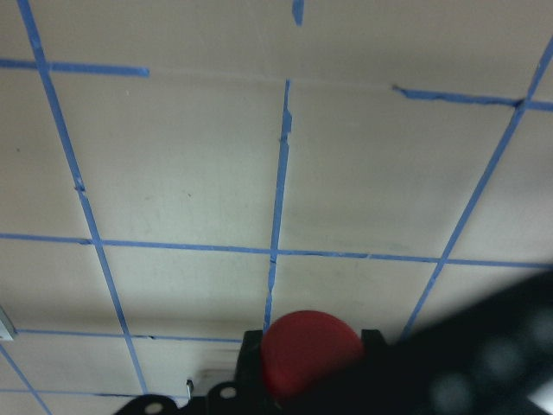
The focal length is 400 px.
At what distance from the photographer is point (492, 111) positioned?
41.1 centimetres

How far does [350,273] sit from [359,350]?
46.6cm

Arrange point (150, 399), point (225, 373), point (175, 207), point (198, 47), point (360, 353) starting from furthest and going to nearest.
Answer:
1. point (225, 373)
2. point (175, 207)
3. point (198, 47)
4. point (360, 353)
5. point (150, 399)

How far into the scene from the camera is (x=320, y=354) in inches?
4.91

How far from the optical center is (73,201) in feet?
1.619

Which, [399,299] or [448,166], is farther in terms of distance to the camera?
[399,299]

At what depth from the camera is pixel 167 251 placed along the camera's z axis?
55.3 centimetres

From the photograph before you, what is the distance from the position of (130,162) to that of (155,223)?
97mm

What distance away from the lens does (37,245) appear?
54.6cm

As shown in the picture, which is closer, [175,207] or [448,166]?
[448,166]

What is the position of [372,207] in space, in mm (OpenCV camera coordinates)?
(116, 1, 500)

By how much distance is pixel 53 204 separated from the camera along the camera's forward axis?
1.626 ft

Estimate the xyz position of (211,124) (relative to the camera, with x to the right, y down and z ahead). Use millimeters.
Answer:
(-73, -86, 422)

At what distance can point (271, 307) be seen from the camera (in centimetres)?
64.1

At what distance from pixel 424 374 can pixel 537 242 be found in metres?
0.527

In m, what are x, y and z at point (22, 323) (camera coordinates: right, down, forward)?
(-0.437, 0.198, 0.673)

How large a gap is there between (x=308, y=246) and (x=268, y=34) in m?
0.285

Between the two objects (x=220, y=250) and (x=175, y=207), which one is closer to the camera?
(x=175, y=207)

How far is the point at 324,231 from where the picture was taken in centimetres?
52.7

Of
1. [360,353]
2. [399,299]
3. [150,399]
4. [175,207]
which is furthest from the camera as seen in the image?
[399,299]

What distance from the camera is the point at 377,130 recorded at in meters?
0.427

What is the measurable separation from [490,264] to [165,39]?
20.22 inches

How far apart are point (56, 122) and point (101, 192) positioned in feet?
0.319
